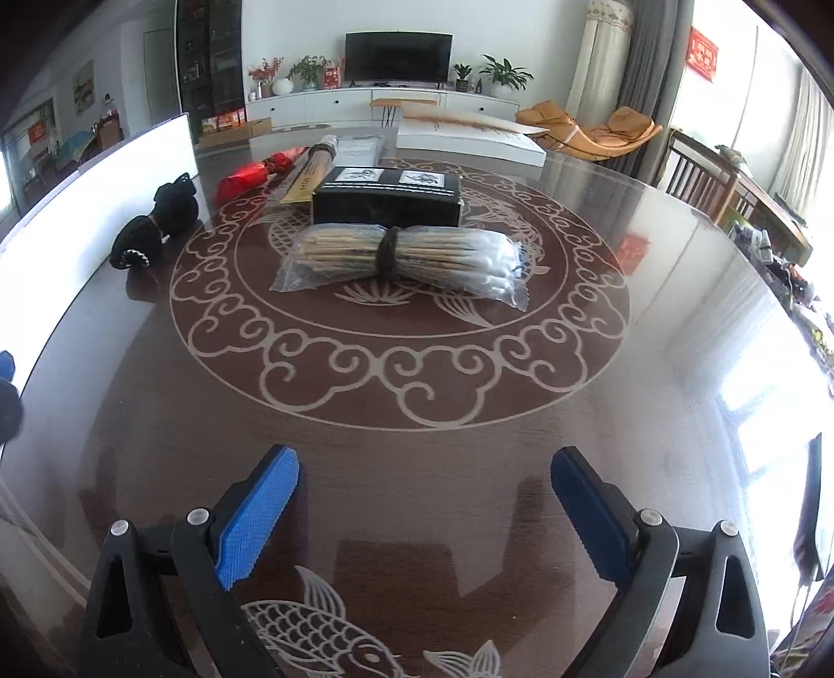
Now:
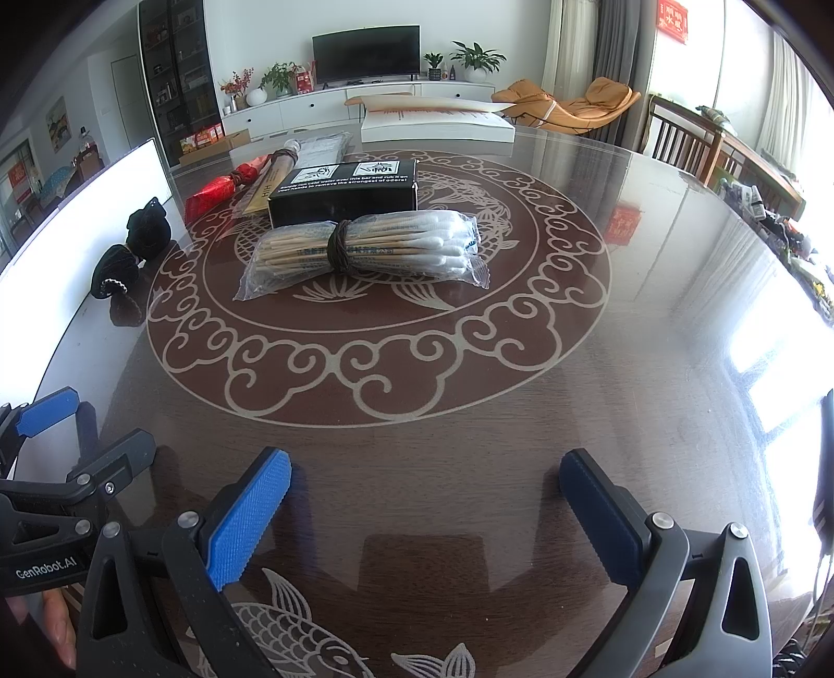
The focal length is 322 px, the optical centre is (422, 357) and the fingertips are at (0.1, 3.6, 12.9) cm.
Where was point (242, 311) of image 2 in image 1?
[278, 302]
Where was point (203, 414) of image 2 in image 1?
[236, 403]
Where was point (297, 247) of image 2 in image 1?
[345, 246]
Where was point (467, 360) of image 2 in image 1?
[505, 376]
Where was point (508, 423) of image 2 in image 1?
[539, 438]
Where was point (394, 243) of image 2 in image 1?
[445, 257]
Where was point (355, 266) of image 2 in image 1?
[400, 273]
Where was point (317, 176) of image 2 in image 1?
[363, 177]
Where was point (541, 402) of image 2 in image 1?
[569, 421]
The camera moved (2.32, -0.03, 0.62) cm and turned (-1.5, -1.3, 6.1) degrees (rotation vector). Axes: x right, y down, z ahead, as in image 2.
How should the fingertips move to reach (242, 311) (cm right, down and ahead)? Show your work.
In image 1: (278, 302)
Lens distortion: too large to triangulate
Estimated depth ~ 16.5 cm
Right of the camera ~ -10.6 cm
Down from the camera ~ -2.7 cm
From the fingertips = (right, down, depth) - fingertips = (-10.6, -2.7, 16.5) - (0.1, 3.6, 12.9) = (-10.7, -6.3, 3.6) cm
Between the fingers? no
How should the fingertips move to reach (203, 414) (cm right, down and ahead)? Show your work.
In image 1: (236, 403)
Lens distortion: too large to triangulate
Estimated depth ~ 12.6 cm
Right of the camera ~ -10.5 cm
Down from the camera ~ 2.7 cm
From the fingertips = (right, down, depth) - fingertips = (-10.5, 2.7, 12.6) - (0.1, 3.6, 12.9) = (-10.6, -0.9, -0.3) cm
Between the fingers? no
